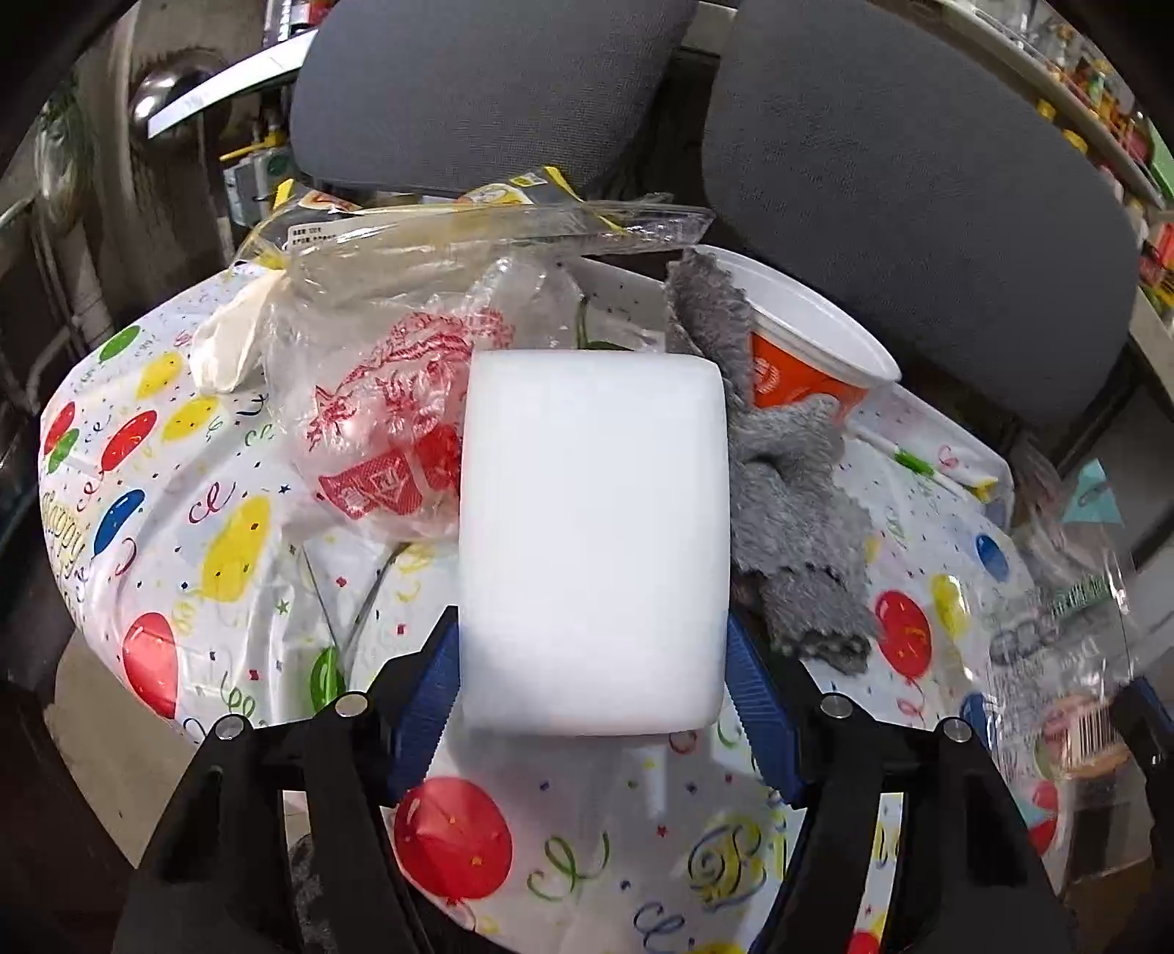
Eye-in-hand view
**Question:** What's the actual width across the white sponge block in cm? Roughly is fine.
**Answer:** My estimate is 7 centimetres.

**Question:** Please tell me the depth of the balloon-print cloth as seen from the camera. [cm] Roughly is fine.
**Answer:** I'd say 13 centimetres.

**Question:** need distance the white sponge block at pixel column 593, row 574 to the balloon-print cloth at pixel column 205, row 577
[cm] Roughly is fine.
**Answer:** They're about 15 centimetres apart.

